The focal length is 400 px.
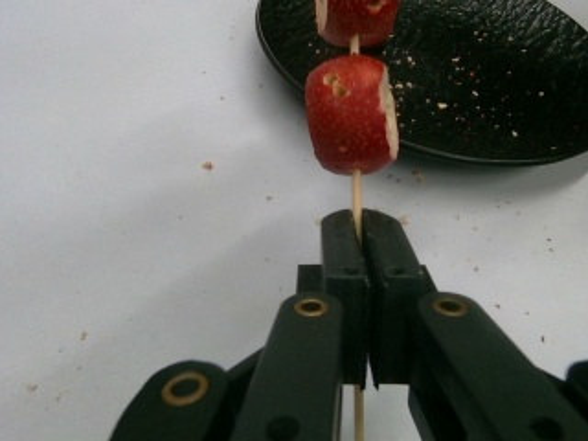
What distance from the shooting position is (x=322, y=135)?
0.088 m

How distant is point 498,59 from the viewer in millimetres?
238

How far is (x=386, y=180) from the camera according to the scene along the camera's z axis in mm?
185

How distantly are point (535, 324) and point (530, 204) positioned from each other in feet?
0.205

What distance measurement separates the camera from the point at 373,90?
0.264 ft

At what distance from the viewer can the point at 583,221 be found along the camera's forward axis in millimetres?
180

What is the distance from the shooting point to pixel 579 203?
18.6cm

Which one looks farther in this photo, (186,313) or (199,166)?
(199,166)

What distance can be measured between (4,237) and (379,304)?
14.6 cm

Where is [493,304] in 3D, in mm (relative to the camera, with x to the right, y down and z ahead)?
(78, 33, 152)

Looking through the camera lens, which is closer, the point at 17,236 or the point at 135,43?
the point at 17,236

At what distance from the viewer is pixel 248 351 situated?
135 millimetres

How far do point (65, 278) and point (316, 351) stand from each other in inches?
4.75

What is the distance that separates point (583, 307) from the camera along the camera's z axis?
0.153 m

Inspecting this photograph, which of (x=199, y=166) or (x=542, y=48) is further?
(x=542, y=48)

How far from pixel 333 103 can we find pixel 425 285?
4.1cm

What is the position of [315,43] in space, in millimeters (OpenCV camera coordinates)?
(12, -99, 221)
